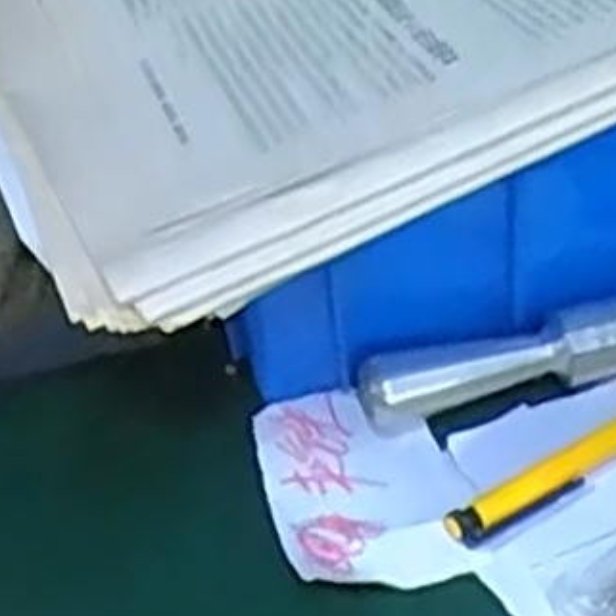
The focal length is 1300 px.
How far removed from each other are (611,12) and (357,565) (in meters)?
0.159

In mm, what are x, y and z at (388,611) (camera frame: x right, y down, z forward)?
(21, 80, 340)

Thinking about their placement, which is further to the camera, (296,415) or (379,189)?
(296,415)

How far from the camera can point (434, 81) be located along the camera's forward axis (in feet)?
1.068

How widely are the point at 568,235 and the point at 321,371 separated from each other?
84 millimetres

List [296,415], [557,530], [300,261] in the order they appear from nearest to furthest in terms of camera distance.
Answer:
[300,261] < [557,530] < [296,415]

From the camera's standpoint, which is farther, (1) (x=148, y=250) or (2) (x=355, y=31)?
(2) (x=355, y=31)

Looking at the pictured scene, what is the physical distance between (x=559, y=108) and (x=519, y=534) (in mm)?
117

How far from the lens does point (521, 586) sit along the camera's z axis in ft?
1.115

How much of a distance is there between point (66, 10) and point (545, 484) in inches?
7.49

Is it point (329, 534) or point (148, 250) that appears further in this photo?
point (329, 534)

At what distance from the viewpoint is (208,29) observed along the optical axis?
37.1 cm

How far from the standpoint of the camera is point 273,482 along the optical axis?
0.364 m

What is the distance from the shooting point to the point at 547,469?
0.359 meters

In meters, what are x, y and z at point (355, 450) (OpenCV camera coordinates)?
(0.014, 0.041, 0.377)

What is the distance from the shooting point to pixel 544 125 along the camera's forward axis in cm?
30.5

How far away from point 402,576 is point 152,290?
0.110 meters

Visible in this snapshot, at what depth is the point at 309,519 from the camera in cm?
35.8

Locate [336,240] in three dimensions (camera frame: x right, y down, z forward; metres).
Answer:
(0.007, -0.015, 0.299)

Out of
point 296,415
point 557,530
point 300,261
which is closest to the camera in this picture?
point 300,261

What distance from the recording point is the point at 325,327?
15.02 inches

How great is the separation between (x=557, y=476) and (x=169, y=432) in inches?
4.74

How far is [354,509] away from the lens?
1.191 feet
